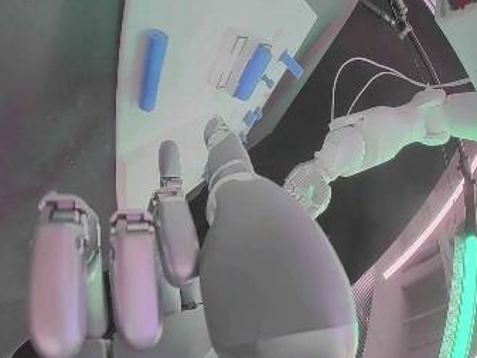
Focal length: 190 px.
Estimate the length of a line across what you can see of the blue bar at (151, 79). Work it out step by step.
Actual size: about 5.1 cm
Opposite edges: (148, 111), (158, 31)
Size in pixels = sqrt((158 - 148)^2 + (111 - 31)^2) = 81 px
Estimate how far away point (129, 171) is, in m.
0.21
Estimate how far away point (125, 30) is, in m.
0.10
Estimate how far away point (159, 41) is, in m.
0.11
